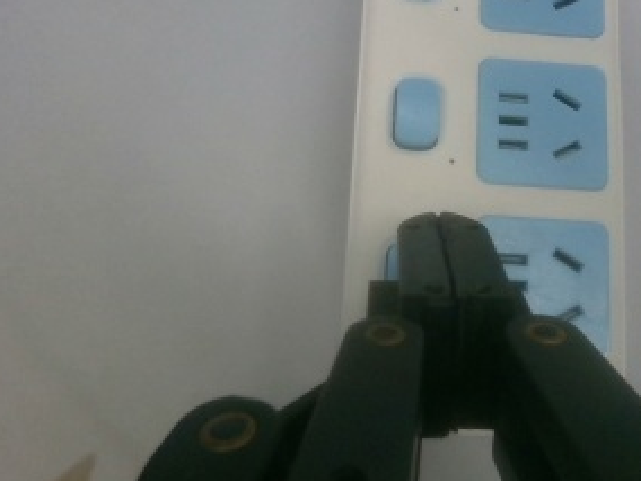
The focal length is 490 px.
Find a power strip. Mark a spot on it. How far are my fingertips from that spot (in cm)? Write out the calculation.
Where the fingertips would meet: at (433, 249), depth ≈ 11.2 cm
Power strip: at (488, 114), depth ≈ 12.7 cm
Ahead = object depth - fingertip depth = 12.7 - 11.2 = 1.5 cm
Right of the fingertips ≈ 1.6 cm
Down from the fingertips ≈ -3.4 cm
Distance = √(ahead² + right² + down²) = √(1.5² + 1.6² + (-3.4)²) = 4.0 cm
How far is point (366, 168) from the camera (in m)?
0.12
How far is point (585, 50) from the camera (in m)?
0.13
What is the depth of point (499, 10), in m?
0.13
